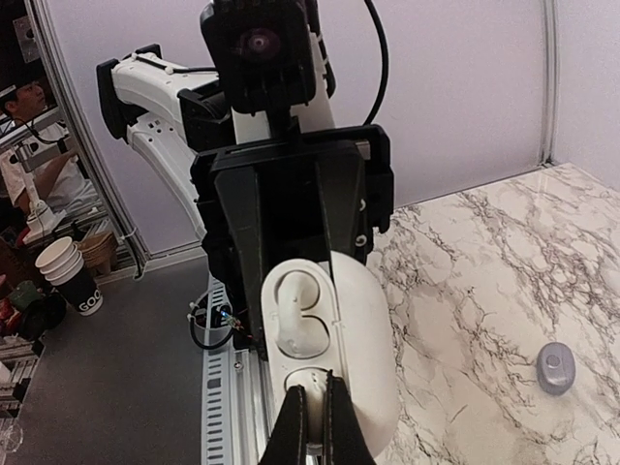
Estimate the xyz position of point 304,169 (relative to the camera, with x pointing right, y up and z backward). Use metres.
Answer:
(0.001, 0.027, -0.149)

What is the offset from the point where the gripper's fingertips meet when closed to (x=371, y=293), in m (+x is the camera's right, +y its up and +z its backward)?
(0.020, 0.033, -0.005)

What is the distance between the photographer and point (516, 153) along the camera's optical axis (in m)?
0.706

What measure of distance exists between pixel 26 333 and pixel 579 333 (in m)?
0.929

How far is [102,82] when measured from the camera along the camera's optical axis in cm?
35.0

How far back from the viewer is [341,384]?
86 mm

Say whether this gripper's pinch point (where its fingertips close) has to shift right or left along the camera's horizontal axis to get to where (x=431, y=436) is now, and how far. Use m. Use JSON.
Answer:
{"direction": "right", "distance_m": 0.132}

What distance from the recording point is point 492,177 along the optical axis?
2.385 ft

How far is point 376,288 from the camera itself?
10.1cm

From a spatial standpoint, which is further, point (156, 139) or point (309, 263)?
point (156, 139)

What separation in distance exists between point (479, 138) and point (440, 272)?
38.7 cm

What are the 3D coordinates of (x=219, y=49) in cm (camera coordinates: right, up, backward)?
(-2.9, 6.3, -10.3)

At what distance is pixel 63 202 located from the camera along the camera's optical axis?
1.126 m

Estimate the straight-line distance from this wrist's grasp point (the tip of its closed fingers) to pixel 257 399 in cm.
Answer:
31.6

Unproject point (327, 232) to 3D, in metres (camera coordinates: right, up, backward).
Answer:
(0.009, -0.001, -0.121)

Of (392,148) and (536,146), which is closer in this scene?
(392,148)

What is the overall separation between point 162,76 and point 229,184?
0.251 metres

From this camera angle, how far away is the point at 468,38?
0.550m

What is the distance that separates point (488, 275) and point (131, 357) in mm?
560

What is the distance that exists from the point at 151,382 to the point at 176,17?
1.891ft

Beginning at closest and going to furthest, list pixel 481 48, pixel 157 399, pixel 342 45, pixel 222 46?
pixel 222 46 < pixel 157 399 < pixel 342 45 < pixel 481 48

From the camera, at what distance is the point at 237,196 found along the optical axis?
13.6 cm

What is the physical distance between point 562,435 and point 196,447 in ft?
1.330

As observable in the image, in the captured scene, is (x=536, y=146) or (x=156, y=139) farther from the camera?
(x=536, y=146)

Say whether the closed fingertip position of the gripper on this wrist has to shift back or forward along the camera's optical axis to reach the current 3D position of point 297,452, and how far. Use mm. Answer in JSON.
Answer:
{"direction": "back", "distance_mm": 34}

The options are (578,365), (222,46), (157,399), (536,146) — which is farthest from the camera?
(536,146)

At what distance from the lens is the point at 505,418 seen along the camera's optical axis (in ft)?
0.885
